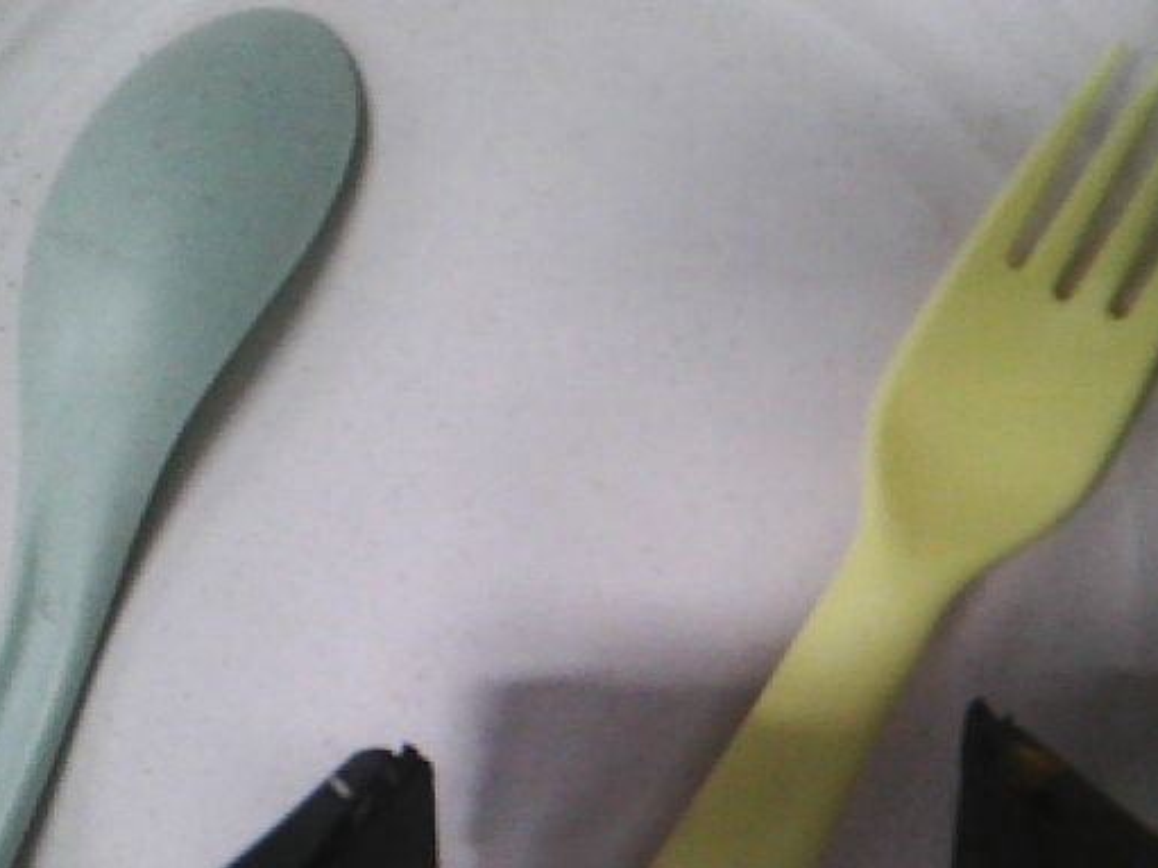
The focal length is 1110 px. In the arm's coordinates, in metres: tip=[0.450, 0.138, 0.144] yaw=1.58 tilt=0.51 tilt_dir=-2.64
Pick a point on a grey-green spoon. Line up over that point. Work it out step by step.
Grey-green spoon: pixel (200, 182)
Spot straight below the gripper: (720, 807)
Gap right in the picture ≈ -0.061 m
Gap up in the picture ≈ 0.077 m
Picture right, in the arm's axes = (cos(yaw), sin(yaw)) = (cos(1.58), sin(1.58)) = (-0.009, 1.000)
Picture up, in the arm's axes = (-sin(yaw), cos(yaw)) = (-1.000, -0.009)
Move = gap right × picture right + gap up × picture up = -0.061 × (-0.009, 1.000) + 0.077 × (-1.000, -0.009) = (-0.076, -0.062) m
Goal = tip + move = (0.450, 0.138) + (-0.076, -0.062) = (0.374, 0.076) m
Distance to move = √((-0.076)² + (-0.062)²) = 0.098 m
Already lined up (within 0.02 m)? 0.098 ≥ 0.02, so no
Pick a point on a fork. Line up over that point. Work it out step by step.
Fork: pixel (1016, 384)
Spot straight below the gripper: (720, 807)
Gap right in the picture ≈ 0.033 m
Gap up in the picture ≈ 0.047 m
Picture right, in the arm's axes = (cos(yaw), sin(yaw)) = (cos(1.58), sin(1.58)) = (-0.009, 1.000)
Picture up, in the arm's axes = (-sin(yaw), cos(yaw)) = (-1.000, -0.009)
Move = gap right × picture right + gap up × picture up = 0.033 × (-0.009, 1.000) + 0.047 × (-1.000, -0.009) = (-0.047, 0.033) m
Goal = tip + move = (0.450, 0.138) + (-0.047, 0.033) = (0.403, 0.171) m
Distance to move = √((-0.047)² + 0.033²) = 0.057 m
Already lined up (within 0.02 m)? 0.057 ≥ 0.02, so no
